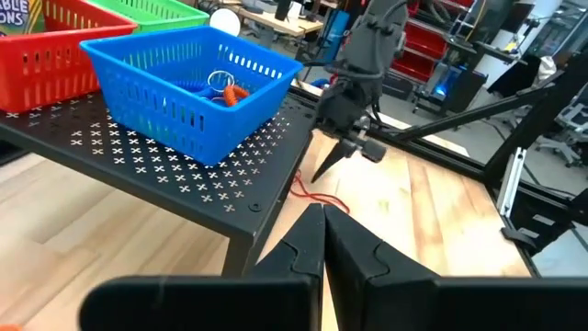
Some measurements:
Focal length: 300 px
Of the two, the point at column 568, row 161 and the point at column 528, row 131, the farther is the point at column 568, row 161.
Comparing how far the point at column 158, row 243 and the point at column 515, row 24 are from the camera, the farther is the point at column 515, row 24.
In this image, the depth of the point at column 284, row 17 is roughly 185 centimetres.
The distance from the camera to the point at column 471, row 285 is 3 centimetres.
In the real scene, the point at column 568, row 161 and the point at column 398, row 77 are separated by 218 centimetres, point to point.
